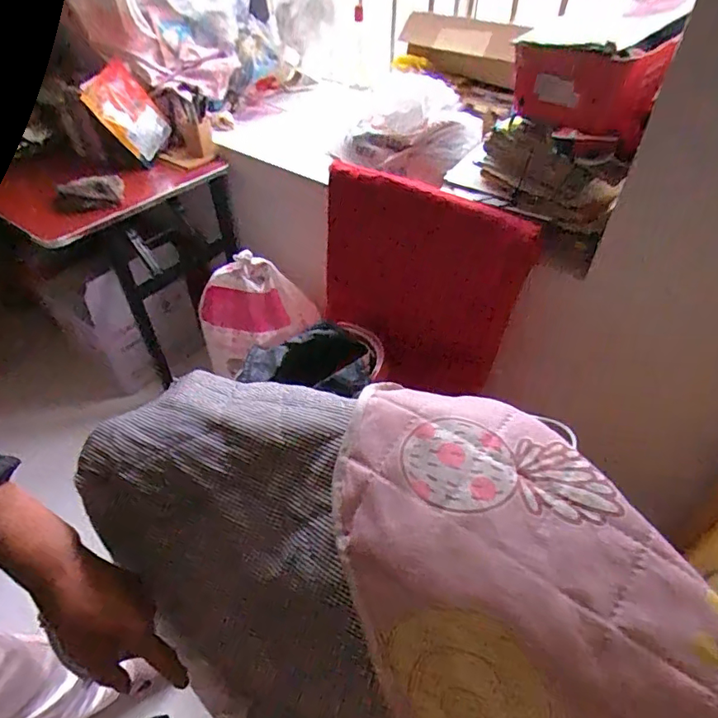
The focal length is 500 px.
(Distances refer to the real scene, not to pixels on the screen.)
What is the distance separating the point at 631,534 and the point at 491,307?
837 millimetres

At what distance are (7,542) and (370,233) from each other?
0.902 m

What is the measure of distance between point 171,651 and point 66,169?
1301 millimetres

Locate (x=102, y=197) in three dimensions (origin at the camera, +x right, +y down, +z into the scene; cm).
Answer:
(-57.2, -36.0, 112.6)

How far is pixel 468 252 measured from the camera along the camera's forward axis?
3.290ft

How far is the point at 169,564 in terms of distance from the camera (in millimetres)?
405

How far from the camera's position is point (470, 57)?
3.116 feet

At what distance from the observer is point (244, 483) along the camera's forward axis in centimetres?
38.8

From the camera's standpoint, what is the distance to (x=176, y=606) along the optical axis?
16.05 inches

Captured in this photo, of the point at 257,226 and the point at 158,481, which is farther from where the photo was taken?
the point at 257,226

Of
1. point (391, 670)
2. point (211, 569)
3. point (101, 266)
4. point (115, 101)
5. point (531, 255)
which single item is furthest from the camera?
point (101, 266)

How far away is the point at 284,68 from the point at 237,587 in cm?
147.6

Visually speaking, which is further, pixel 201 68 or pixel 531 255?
pixel 201 68

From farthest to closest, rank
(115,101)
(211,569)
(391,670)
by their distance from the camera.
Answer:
(115,101), (211,569), (391,670)

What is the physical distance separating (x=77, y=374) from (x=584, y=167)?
56.00 inches

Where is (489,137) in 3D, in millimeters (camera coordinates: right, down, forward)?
(237, -402, 913)

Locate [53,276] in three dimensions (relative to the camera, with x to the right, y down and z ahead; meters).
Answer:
(-0.844, -0.227, 1.391)

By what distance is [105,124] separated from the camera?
120.6cm

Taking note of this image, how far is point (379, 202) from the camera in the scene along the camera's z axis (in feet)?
3.418

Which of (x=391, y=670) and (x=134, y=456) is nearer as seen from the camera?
(x=391, y=670)

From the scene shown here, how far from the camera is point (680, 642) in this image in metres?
0.264

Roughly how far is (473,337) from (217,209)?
31.02 inches

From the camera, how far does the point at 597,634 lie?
0.888ft
